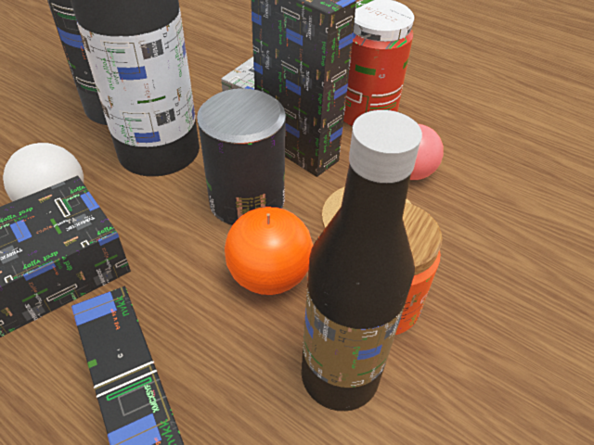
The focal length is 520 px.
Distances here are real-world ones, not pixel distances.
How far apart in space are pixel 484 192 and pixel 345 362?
0.294 meters

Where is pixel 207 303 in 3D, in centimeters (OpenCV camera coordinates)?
(-7.5, 6.8, 43.6)

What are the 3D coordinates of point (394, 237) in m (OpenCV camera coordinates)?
(0.049, 0.008, 0.259)

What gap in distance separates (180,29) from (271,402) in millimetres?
326

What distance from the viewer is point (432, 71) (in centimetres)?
68.8

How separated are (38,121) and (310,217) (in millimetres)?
340

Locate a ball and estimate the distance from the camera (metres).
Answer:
(38, 169), 0.451 metres

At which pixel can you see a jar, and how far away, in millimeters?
(378, 57), 526 millimeters

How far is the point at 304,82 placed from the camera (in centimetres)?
47.6

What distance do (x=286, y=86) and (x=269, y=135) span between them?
9.8 cm

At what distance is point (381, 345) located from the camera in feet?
1.030

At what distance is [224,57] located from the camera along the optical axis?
69.9 centimetres

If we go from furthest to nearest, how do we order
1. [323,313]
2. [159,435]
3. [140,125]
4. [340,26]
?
1. [140,125]
2. [340,26]
3. [159,435]
4. [323,313]

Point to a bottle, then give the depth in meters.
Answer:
(361, 267), 0.263 meters

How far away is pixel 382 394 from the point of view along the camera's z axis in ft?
1.267

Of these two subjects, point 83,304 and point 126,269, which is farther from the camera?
point 126,269

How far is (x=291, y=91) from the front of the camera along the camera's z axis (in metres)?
0.495

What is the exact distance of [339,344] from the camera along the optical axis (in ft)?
1.011

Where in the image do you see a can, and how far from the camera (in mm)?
(242,152), 421 mm

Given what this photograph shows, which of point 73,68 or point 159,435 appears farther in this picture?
point 73,68

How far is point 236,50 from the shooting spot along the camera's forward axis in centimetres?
71.1
